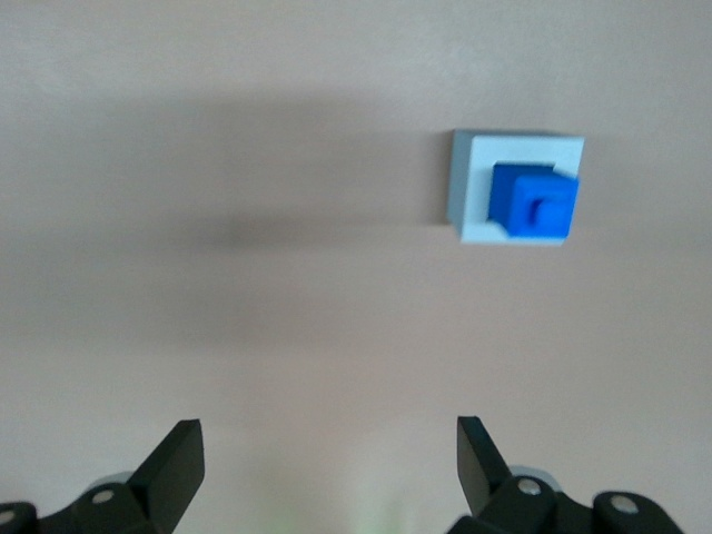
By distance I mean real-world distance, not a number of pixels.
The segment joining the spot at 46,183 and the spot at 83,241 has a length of 7 centimeters.
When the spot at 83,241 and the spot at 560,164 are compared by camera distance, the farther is the spot at 83,241.
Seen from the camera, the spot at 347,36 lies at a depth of 39 centimeters.
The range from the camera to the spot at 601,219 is 45 centimeters.
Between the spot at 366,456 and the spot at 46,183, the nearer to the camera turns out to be the spot at 46,183.
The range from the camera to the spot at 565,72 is 40 centimeters.
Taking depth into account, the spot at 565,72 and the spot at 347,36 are 21 centimeters apart.
